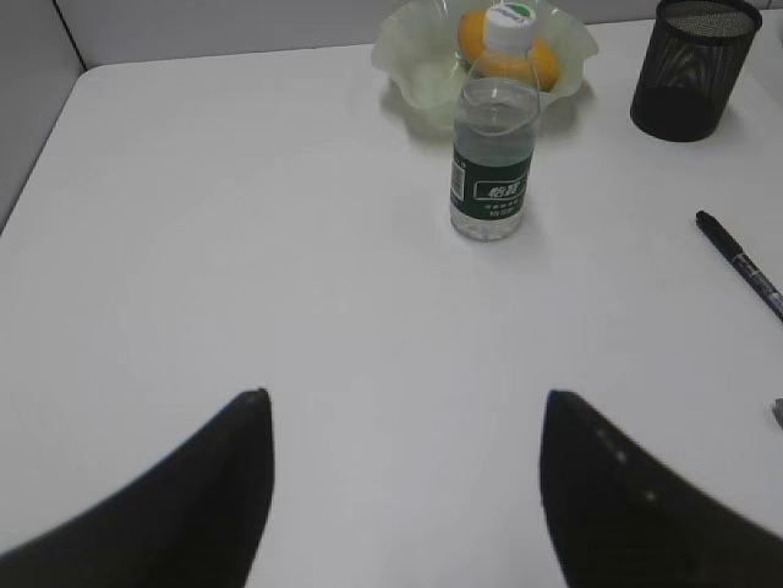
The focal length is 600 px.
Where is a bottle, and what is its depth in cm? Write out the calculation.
Position in the image: (498, 104)
Edge pixels: (456, 114), (535, 128)
Apparent size = √((535 − 456)² + (128 − 114)²) = 80 px
True size ≈ 5.4 cm
Distance = focal length × true size ÷ apparent size = 600 × 5.4 ÷ 80 = 40.5 cm
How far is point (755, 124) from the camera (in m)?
0.564
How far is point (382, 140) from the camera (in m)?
0.569
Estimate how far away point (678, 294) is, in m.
0.437
